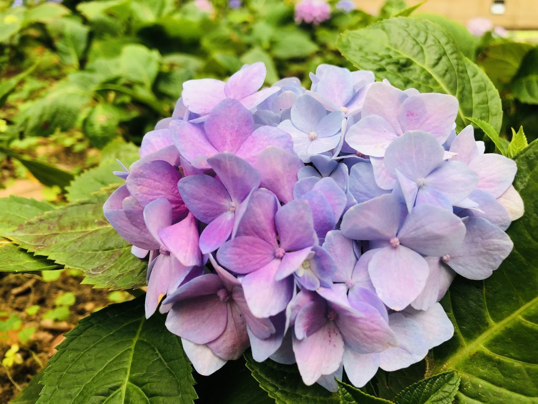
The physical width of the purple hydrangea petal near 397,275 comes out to 2.0 centimetres.
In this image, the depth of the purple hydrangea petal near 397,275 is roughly 19.0 centimetres.
